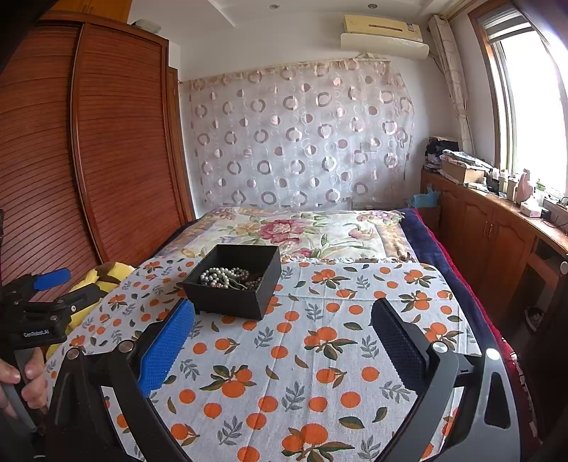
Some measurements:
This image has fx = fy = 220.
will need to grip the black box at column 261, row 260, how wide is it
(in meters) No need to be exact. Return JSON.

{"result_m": 0.14}

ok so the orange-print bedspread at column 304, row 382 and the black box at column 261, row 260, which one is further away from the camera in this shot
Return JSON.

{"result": "black box"}

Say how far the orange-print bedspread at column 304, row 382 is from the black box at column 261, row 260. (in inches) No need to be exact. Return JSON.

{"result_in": 9}

